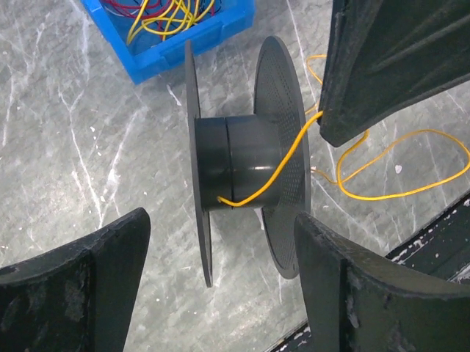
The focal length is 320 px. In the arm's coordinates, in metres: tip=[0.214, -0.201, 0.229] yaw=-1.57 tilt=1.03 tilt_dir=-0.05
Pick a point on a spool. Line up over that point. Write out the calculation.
Spool: at (240, 144)
Where the gripper would land: (214, 219)
Error right in the picture ≈ 0.017 m
Error up in the picture ≈ 0.055 m
Picture right, in the arm's axes = (cos(yaw), sin(yaw)) = (cos(-1.57), sin(-1.57)) = (0.001, -1.000)
Picture up, in the arm's axes = (-sin(yaw), cos(yaw)) = (1.000, 0.001)
Move = error right × picture right + error up × picture up = 0.017 × (0.001, -1.000) + 0.055 × (1.000, 0.001) = (0.055, -0.017) m
New position = tip + move = (0.214, -0.201) + (0.055, -0.017) = (0.269, -0.218) m
Distance to move = √(0.055² + (-0.017)²) = 0.058 m
Already lined up (within 0.02 m)? 0.058 ≥ 0.02, so no
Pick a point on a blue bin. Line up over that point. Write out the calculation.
Blue bin: at (151, 55)
Where the gripper would land: (214, 219)
Error right in the picture ≈ -0.068 m
Error up in the picture ≈ 0.167 m
Picture right, in the arm's axes = (cos(yaw), sin(yaw)) = (cos(-1.57), sin(-1.57)) = (0.001, -1.000)
Picture up, in the arm's axes = (-sin(yaw), cos(yaw)) = (1.000, 0.001)
Move = error right × picture right + error up × picture up = -0.068 × (0.001, -1.000) + 0.167 × (1.000, 0.001) = (0.167, 0.068) m
New position = tip + move = (0.214, -0.201) + (0.167, 0.068) = (0.381, -0.133) m
Distance to move = √(0.167² + 0.068²) = 0.180 m
Already lined up (within 0.02 m)? 0.180 ≥ 0.02, so no
